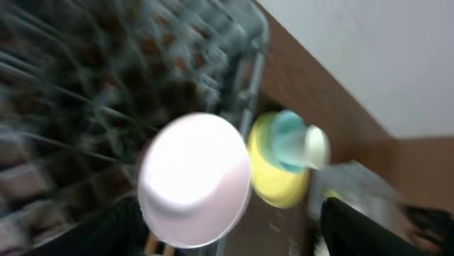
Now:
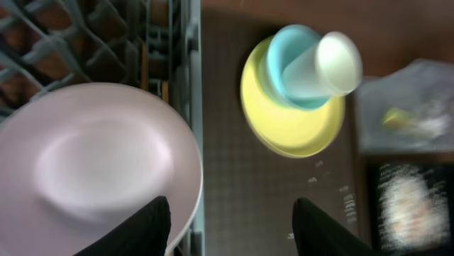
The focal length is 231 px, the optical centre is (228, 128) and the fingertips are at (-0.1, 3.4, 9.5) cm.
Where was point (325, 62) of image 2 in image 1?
[312, 143]
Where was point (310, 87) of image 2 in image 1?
[294, 156]
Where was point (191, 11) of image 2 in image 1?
[249, 85]
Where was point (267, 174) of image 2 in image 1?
[248, 211]
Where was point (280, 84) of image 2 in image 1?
[275, 148]
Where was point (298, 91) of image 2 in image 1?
[284, 157]
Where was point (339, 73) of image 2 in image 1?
[316, 153]
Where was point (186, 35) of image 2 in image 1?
[240, 97]
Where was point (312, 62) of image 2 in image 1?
[302, 140]
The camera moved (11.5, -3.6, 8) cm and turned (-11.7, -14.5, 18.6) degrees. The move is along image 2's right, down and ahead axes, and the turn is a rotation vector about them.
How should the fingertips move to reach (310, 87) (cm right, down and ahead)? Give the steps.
In image 1: (294, 156)
Lens distortion: small
Without the rotation = (294, 156) rotated by (11.7, 14.5, -18.6) degrees = (362, 74)
Shift in x = 362 − 310 = 52 px
Pixels from centre = 362 − 228 = 134 px
Depth = (focal length × move right − pixels from centre × move ahead) / shift = (231 × 11.5 − 134 × 8) / 52 = (2656.5 − 1072) / 52 = 1584.5 / 52 = 30.5 cm
Right of the camera = (x − centre x) × depth / focal length = (310 − 228) × 30.5 / 231 = 10.8 cm
Down from the camera = (y − centre y) × depth / focal length = (87 − 128) × 30.5 / 231 = -5.4 cm
From the fingertips = (right, down, depth) − fingertips = (10.8, -5.4, 30.5) − (-0.1, 3.4, 9.5) = (10.9, -8.8, 21.0) cm
Between the fingers? no
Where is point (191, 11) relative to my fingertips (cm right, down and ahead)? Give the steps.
In image 1: (249, 85)
Lens distortion: small
Without the rotation = (249, 85) rotated by (11.7, 14.5, -18.6) degrees = (288, 15)
Shift in x = 288 − 191 = 97 px
Pixels from centre = 288 − 228 = 60 px
Depth = (focal length × move right − pixels from centre × move ahead) / shift = (231 × 11.5 − 60 × 8) / 97 = (2656.5 − 480) / 97 = 2176.5 / 97 = 22.4 cm
Right of the camera = (x − centre x) × depth / focal length = (191 − 228) × 22.4 / 231 = -3.6 cm
Down from the camera = (y − centre y) × depth / focal length = (11 − 128) × 22.4 / 231 = -11.3 cm
From the fingertips = (right, down, depth) − fingertips = (-3.6, -11.3, 22.4) − (-0.1, 3.4, 9.5) = (-3.5, -14.7, 12.9) cm
Between the fingers? no
